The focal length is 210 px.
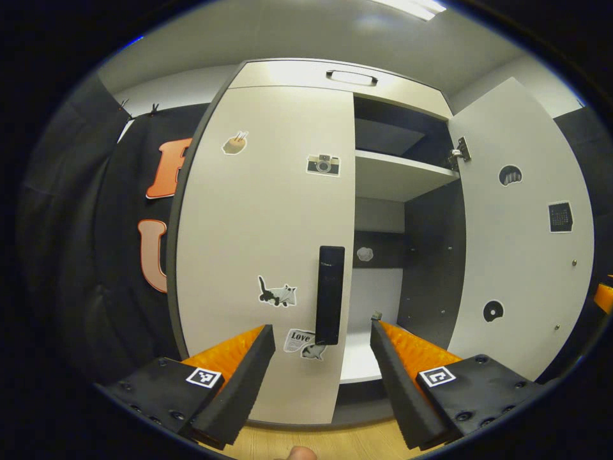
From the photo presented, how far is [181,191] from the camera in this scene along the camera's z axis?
0.896ft

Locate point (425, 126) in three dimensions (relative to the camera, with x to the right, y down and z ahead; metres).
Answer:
(0.297, -0.304, 0.392)

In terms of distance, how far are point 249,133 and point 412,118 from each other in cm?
37.7

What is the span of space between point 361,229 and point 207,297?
46.9 cm

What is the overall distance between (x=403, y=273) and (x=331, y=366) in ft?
1.40

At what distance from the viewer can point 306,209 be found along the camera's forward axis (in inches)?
11.21

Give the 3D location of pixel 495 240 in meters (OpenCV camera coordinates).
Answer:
(0.305, 0.018, 0.224)

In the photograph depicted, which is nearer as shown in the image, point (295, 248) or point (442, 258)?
point (295, 248)

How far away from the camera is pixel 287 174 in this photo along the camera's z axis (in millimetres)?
289

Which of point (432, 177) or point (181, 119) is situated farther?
point (181, 119)

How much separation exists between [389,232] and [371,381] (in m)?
0.48

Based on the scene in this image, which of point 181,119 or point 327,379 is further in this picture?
point 181,119

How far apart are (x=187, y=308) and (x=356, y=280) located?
46.6cm

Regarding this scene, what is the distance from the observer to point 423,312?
1.419ft

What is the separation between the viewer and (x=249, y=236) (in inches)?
10.86

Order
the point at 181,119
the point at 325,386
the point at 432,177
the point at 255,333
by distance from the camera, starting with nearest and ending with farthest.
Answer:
1. the point at 255,333
2. the point at 325,386
3. the point at 432,177
4. the point at 181,119

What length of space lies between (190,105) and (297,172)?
40.84 inches

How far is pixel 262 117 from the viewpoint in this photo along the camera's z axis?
299mm

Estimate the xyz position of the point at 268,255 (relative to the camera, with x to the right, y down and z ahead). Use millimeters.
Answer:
(-52, 40, 274)

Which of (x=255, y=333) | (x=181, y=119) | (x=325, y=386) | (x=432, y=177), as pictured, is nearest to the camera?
(x=255, y=333)

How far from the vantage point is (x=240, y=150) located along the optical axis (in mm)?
289

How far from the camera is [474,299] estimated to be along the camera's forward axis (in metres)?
0.25

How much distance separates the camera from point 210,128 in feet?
0.95
